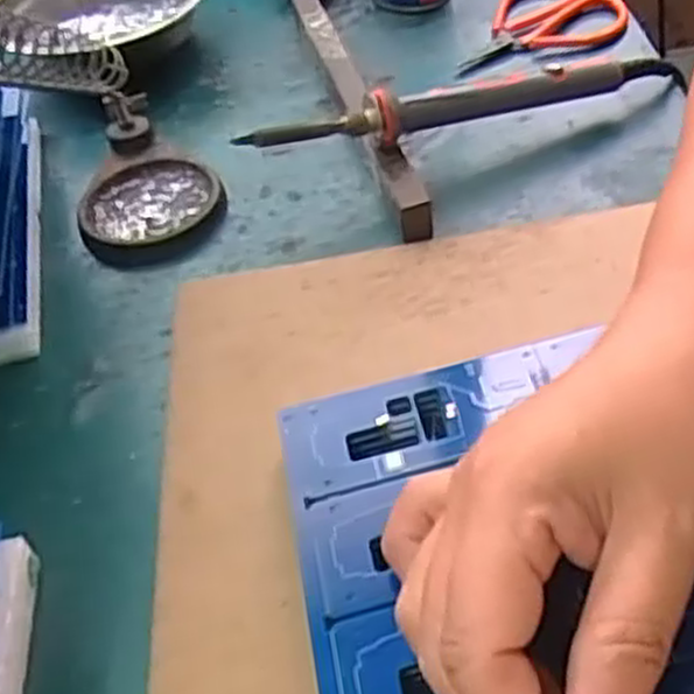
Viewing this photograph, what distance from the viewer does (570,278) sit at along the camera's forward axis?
385mm

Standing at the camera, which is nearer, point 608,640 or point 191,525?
point 608,640

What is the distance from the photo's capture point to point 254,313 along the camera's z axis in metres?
0.400

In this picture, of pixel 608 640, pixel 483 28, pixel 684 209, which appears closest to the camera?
pixel 608 640

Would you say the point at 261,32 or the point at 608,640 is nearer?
the point at 608,640

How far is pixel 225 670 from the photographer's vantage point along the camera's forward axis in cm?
30.3

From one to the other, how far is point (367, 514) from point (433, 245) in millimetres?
145

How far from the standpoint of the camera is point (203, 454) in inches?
14.10

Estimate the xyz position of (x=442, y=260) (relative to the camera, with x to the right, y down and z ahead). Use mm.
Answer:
(42, -38, 405)

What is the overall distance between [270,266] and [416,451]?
0.138 metres

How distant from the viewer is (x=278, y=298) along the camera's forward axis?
1.325ft

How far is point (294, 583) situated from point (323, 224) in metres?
0.180

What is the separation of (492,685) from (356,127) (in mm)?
277

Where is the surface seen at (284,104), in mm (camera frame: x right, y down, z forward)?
(-35, -134, 501)

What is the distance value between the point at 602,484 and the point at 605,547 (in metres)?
0.016

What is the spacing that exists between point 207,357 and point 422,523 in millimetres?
146

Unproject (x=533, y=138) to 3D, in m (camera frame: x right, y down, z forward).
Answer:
(0.097, -0.109, 0.465)

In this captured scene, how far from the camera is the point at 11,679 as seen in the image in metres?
0.306

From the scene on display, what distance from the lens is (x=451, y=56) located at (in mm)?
517

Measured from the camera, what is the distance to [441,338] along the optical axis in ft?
1.237

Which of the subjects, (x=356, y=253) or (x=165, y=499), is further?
(x=356, y=253)

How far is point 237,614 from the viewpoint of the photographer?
1.032 feet

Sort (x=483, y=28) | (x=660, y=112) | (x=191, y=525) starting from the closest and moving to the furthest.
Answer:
(x=191, y=525) → (x=660, y=112) → (x=483, y=28)
